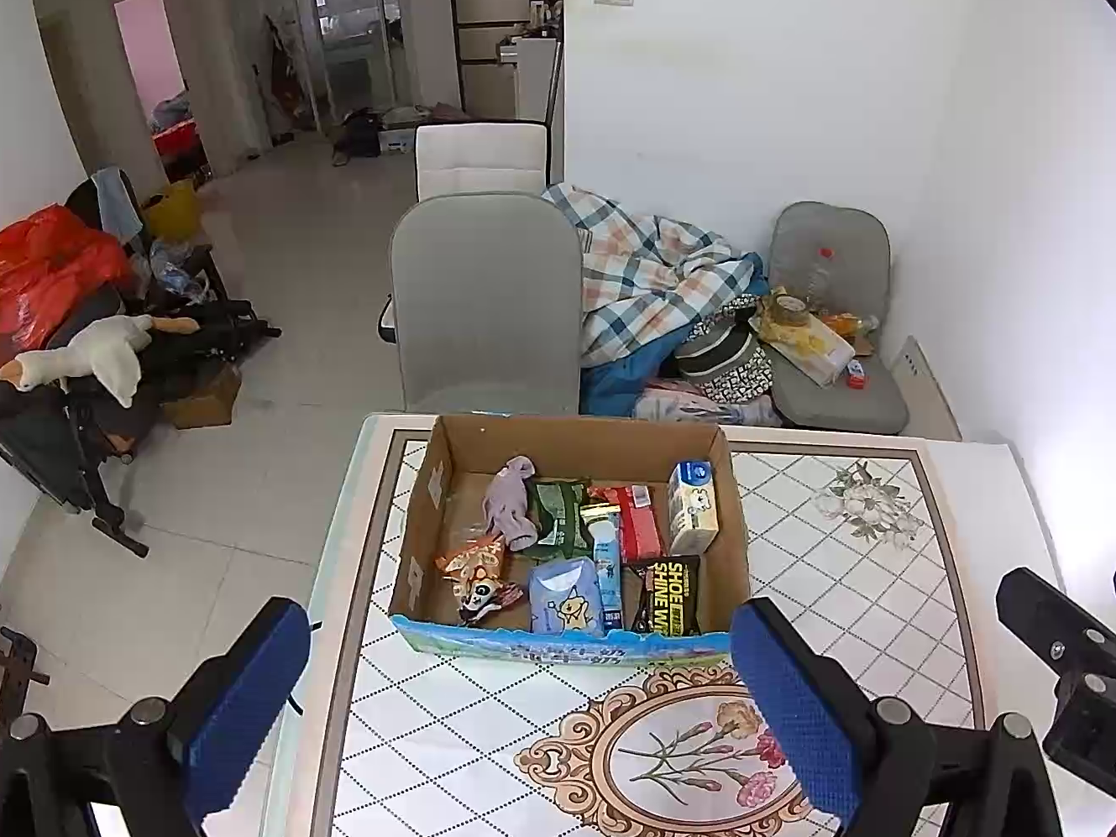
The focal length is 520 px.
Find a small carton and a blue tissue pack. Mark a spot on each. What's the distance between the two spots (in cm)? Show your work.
Small carton: at (694, 495), depth ≈ 53.9 cm
Blue tissue pack: at (566, 609), depth ≈ 50.5 cm
Gap across the image ≈ 18.2 cm
Depth gap = 53.9 - 50.5 = 3.4 cm
Total distance = √(gap across the image² + depth gap²) = √(18.2² + 3.4²) = 18.5 cm
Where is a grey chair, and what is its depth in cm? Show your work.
Position in the image: (484, 306)
Edge pixels: (392, 304), (580, 304)
Span in pixels = 580 - 392 = 188 px
Real span ≈ 37.5 cm
Distance from the camera = focal length · real span / span in pixels = 520 · 37.5 / 188 = 103.7 cm
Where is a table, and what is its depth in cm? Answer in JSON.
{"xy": [892, 635], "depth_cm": 48.2}
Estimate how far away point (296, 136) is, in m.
3.83
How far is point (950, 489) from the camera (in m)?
0.60
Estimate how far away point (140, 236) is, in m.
1.65
